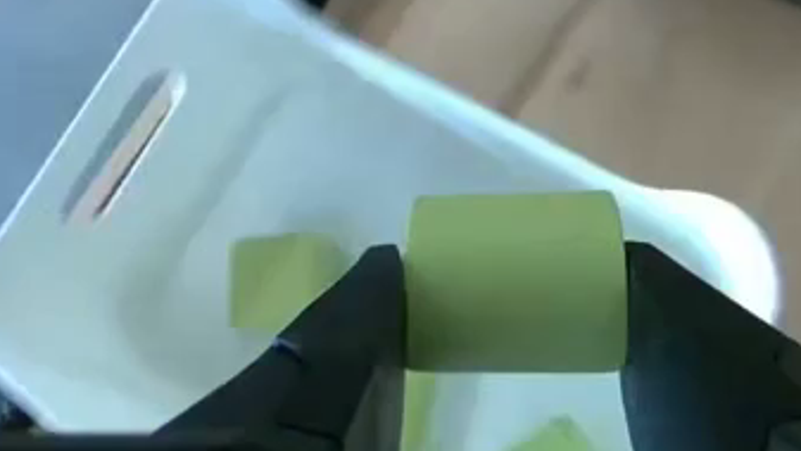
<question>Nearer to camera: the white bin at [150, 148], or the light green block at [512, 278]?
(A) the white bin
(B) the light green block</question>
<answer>B</answer>
